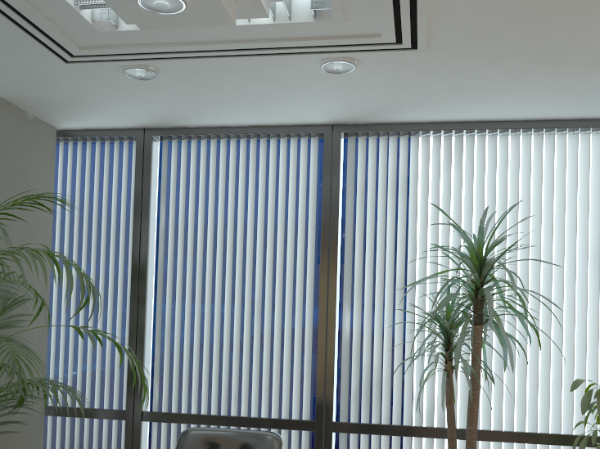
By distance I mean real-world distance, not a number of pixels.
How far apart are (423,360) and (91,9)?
328 cm

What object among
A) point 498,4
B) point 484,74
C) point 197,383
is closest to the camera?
point 498,4

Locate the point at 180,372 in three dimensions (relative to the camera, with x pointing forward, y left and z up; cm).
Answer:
(570, 96, -119)

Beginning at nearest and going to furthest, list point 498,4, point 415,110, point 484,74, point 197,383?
1. point 498,4
2. point 484,74
3. point 415,110
4. point 197,383

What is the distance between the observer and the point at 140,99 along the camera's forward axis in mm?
5142

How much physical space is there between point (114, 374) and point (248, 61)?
286 cm

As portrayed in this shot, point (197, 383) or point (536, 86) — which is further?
point (197, 383)

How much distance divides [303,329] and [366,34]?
2463 mm

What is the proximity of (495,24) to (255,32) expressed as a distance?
48.5 inches

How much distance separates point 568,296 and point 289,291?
2.06 m

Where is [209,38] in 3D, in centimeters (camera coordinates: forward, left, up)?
(406, 49, 100)

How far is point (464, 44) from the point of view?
4.05 meters

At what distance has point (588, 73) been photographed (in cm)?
442

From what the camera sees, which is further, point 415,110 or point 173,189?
point 173,189

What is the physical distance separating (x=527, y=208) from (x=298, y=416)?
2314mm

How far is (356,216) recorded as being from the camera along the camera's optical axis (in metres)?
5.62

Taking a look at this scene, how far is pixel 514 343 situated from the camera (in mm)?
4783

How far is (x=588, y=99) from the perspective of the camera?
4.89 m

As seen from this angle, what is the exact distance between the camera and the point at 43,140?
574cm

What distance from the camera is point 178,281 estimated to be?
5763mm

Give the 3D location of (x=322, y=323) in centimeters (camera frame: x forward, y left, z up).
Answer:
(541, -17, -75)

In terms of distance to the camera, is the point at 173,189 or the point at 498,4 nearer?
the point at 498,4

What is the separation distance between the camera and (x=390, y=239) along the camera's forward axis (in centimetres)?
553
